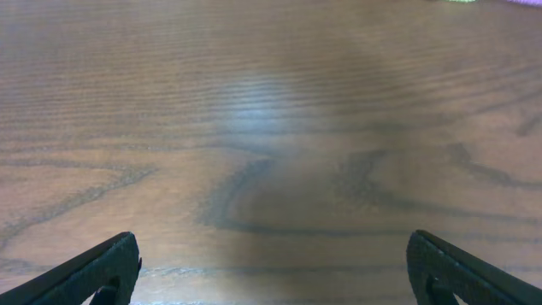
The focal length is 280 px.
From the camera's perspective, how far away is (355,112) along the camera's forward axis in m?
0.20

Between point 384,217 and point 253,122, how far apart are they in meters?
0.11

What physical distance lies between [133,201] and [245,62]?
0.13 m

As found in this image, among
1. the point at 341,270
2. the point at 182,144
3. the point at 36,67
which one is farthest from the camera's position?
the point at 36,67

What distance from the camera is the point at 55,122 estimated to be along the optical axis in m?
0.20

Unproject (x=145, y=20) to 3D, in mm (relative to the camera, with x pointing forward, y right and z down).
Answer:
(233, -107, -113)

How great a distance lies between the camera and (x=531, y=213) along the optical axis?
17.7 cm

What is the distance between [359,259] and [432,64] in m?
0.16

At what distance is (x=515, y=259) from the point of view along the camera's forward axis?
0.548ft

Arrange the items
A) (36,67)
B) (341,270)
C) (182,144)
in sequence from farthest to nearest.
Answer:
(36,67) > (182,144) > (341,270)

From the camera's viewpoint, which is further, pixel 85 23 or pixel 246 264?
pixel 85 23

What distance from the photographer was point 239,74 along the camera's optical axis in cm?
21.4

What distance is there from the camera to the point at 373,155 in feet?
0.62

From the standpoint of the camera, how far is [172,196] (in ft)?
0.59

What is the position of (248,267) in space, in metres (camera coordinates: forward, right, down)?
(0.165, -0.013, 0.069)

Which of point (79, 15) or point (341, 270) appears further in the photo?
point (79, 15)

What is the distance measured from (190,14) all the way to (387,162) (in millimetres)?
199

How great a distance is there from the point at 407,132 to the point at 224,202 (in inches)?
5.36

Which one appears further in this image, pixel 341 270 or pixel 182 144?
pixel 182 144

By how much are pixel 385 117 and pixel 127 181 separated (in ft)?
0.61

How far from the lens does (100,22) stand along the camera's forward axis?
0.760ft

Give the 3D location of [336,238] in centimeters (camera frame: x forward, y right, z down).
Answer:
(17.1, 4.0, 5.3)

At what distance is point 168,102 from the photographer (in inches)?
8.05
